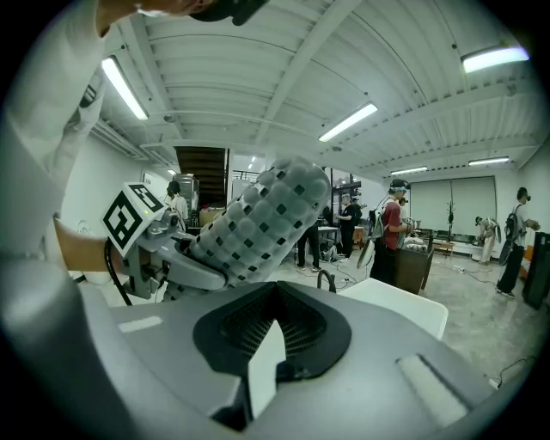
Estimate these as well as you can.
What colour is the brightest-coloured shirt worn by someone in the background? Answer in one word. Red
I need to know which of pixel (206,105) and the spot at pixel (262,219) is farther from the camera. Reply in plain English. Probably pixel (206,105).
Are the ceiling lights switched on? Yes, the ceiling lights are on.
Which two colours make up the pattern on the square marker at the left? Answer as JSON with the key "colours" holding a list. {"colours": ["black", "white"]}
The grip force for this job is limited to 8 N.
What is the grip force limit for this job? 8 N
